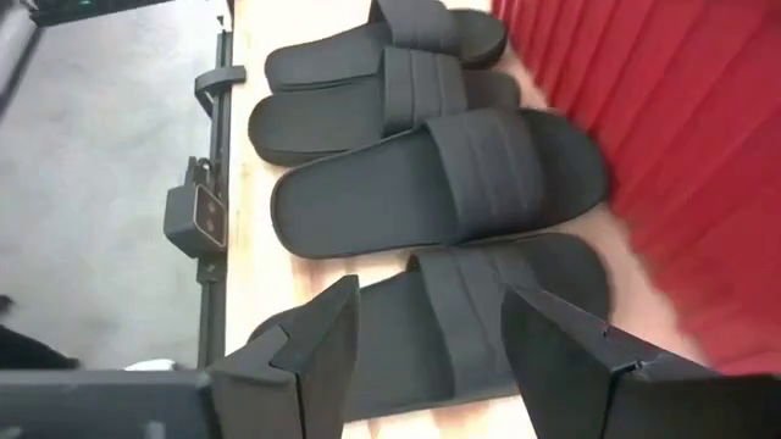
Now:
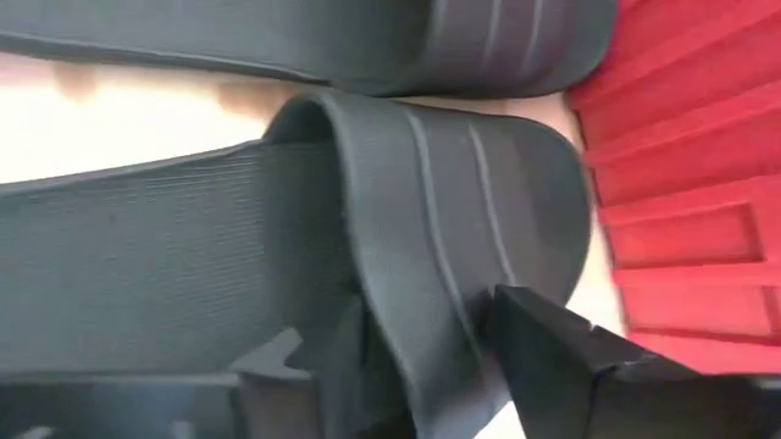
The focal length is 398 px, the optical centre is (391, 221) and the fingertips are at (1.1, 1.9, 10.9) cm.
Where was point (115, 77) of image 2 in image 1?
[362, 260]
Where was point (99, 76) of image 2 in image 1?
[357, 261]
